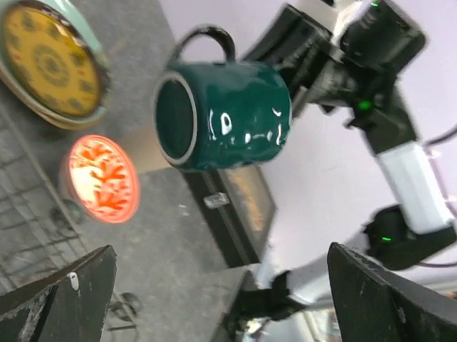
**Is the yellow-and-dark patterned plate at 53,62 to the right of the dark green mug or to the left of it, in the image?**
left

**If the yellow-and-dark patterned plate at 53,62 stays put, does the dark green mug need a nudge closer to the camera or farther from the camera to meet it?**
farther

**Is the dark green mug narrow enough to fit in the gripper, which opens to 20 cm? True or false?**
true

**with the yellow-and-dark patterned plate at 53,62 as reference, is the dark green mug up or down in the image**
down

